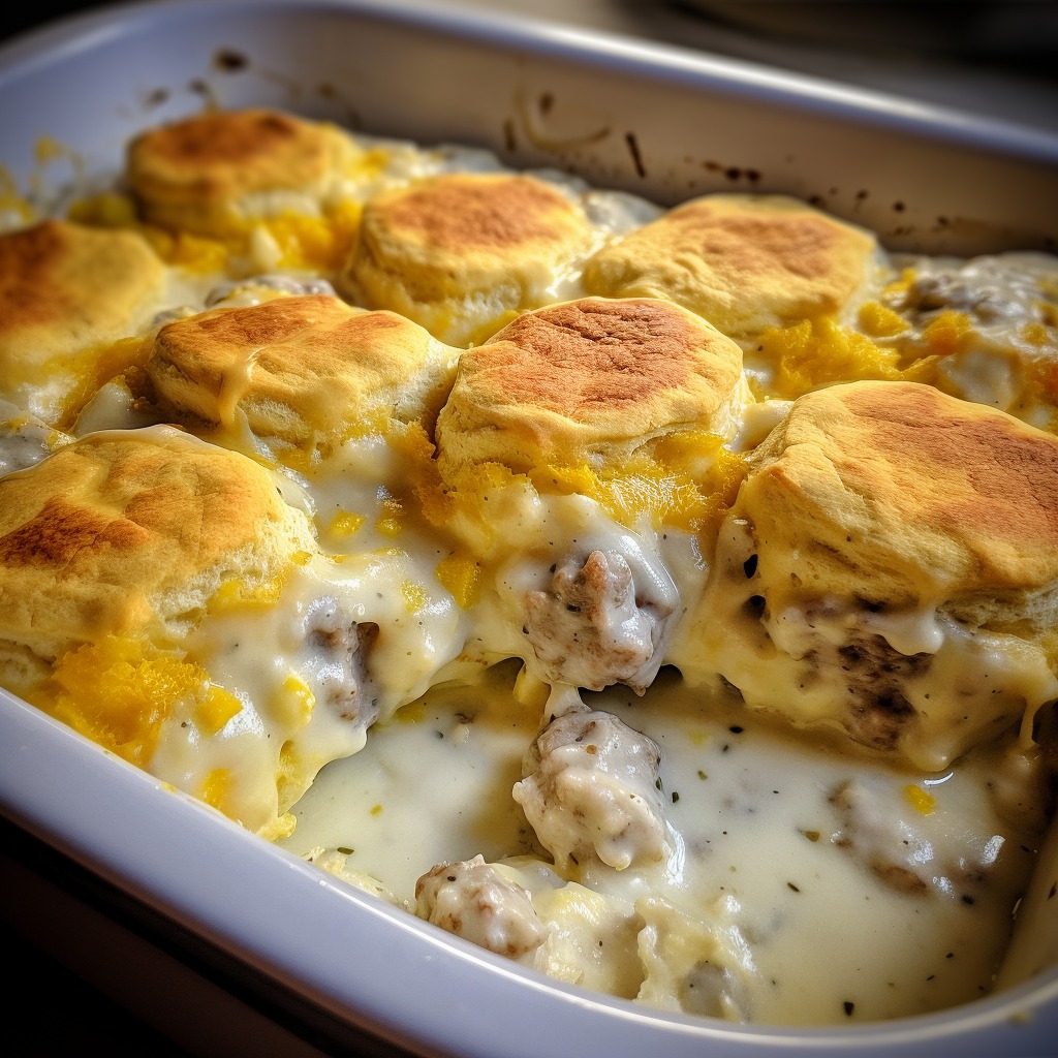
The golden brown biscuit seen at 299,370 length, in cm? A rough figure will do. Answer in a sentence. Measured along its longest side, the golden brown biscuit seen at 299,370 is about 7 centimetres.
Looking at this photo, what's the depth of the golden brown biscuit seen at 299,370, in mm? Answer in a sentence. The depth of the golden brown biscuit seen at 299,370 is 345 millimetres.
